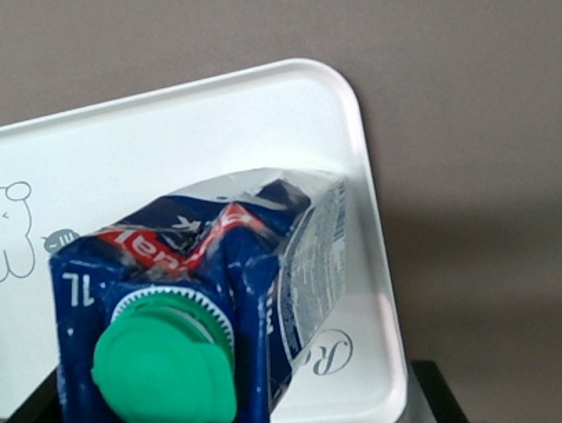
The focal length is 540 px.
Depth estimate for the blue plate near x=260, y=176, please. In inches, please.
Blue plate not found.
Range to the point at x=87, y=292 in inches?
4.3 in.
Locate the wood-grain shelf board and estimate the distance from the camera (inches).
Not found.
Tell me the distance from the viewpoint to the point at x=44, y=400. In inches, please.
5.1 in.
